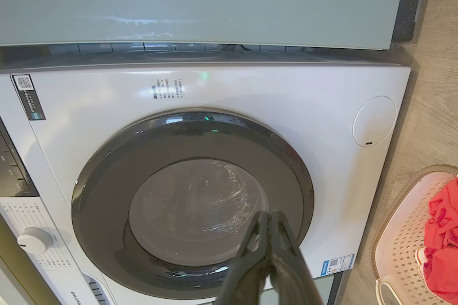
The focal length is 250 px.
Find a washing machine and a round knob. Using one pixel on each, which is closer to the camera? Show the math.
Washing machine: at (132, 148), depth ≈ 40.8 cm
Round knob: at (34, 240), depth ≈ 46.0 cm
Compare the depths: 40.8 < 46.0
Closer to the camera: washing machine
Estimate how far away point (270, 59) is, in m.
0.46
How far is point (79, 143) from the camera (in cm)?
41.5
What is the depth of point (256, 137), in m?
0.45
